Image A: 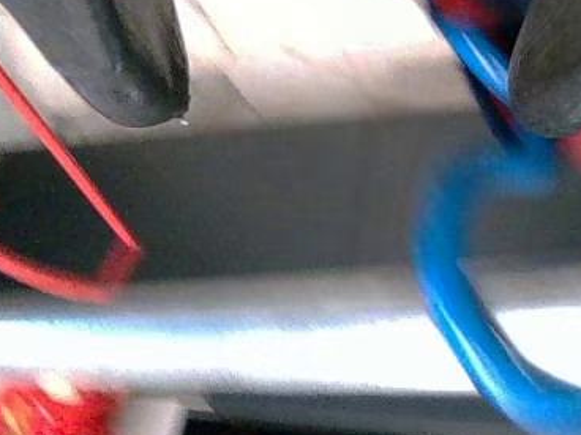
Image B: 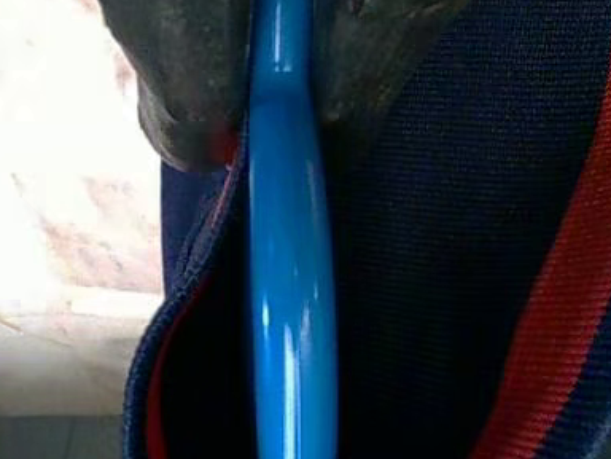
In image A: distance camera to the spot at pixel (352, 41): 1.028 m
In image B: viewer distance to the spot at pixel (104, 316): 1.181 m
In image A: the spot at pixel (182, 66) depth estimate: 0.098 m
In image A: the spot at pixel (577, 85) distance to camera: 0.079 m
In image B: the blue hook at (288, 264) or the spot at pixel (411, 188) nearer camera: the blue hook at (288, 264)
